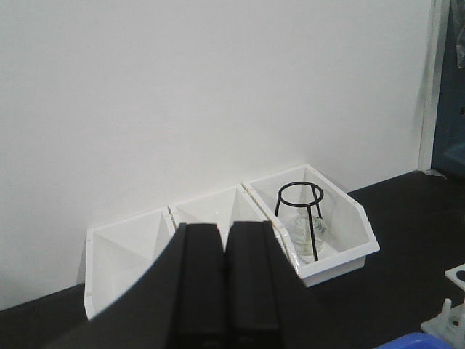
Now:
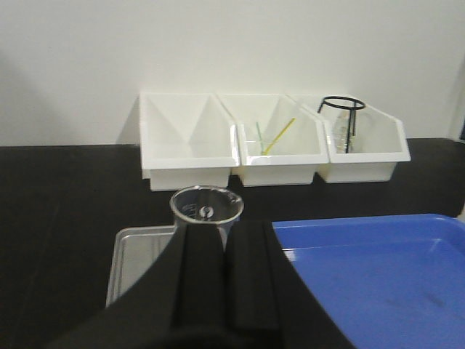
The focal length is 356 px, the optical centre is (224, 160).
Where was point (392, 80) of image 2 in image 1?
[348, 136]
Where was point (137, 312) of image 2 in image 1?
on the gripper
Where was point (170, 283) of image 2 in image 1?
on the gripper
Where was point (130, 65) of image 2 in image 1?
[69, 209]
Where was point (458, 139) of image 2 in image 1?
[430, 169]
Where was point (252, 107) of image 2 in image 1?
[210, 207]
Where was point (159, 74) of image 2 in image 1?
[103, 207]
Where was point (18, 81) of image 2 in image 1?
out of view
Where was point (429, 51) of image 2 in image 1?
[378, 100]
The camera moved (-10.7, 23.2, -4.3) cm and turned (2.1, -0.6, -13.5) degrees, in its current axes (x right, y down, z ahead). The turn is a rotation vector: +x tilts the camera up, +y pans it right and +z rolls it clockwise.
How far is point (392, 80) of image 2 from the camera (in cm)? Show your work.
Same point in image 1: (348, 136)
Lens distortion: small
With the camera's turn undone = (348, 136) rotated by (-2.1, 0.6, 13.5) degrees = (353, 179)
Shift in y = 179 - 80 = 99 px
Pixels from centre = 179 - 160 = 19 px
Depth = (focal length * move down - pixels from centre * move ahead) / shift = (356 * 23.2 - 19 * (-4.3)) / 99 = (8259.2 - (-81.7)) / 99 = 8340.9 / 99 = 84.3 cm
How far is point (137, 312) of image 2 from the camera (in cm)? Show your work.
Same point in image 1: it moves with the camera, so can't triangulate
Depth by eye ≈ 7.2 cm
